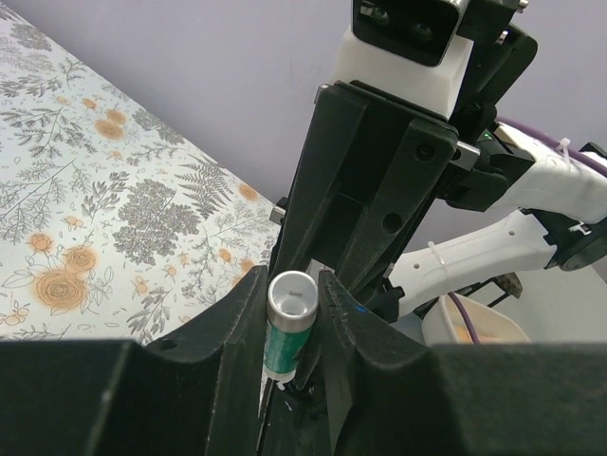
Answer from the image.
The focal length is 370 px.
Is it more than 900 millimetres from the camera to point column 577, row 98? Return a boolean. False
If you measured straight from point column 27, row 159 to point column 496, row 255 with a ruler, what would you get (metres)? 0.548
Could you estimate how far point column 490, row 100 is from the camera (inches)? 9.5
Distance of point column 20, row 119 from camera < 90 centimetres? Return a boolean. True
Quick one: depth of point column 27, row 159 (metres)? 0.418
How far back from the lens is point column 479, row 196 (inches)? 10.9
